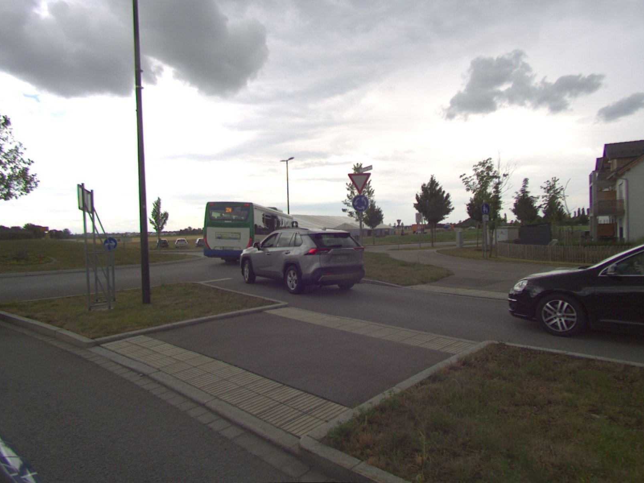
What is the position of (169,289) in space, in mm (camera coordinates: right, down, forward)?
(-4002, 1209, 10443)

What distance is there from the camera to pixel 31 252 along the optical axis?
19490mm

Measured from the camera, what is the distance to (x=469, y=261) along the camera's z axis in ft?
67.4

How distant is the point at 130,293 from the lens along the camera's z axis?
32.0 ft

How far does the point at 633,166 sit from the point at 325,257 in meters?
34.3

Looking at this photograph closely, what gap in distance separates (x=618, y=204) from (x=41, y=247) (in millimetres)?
40724

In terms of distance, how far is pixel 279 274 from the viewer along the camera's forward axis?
10.6m

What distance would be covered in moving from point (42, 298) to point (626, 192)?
39129 millimetres

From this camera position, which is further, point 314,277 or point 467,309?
point 314,277

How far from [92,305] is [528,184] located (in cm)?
4055

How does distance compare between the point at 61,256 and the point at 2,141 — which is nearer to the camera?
the point at 61,256

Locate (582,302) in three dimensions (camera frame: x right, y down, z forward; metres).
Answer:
(3.61, 0.82, 5.65)

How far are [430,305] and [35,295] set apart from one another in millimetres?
9750

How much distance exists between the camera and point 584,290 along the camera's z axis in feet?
18.2

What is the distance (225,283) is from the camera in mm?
12269

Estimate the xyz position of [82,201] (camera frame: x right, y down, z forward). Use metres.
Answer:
(-4.54, -0.73, 7.53)

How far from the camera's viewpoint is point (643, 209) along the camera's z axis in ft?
105

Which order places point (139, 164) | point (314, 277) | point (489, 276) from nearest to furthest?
point (139, 164) → point (314, 277) → point (489, 276)

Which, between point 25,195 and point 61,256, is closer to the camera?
point 61,256

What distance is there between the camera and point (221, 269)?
1699 centimetres

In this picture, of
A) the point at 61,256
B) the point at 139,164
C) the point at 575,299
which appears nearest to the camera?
the point at 575,299

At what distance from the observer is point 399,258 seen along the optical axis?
24.4 m

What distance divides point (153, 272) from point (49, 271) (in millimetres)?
3781
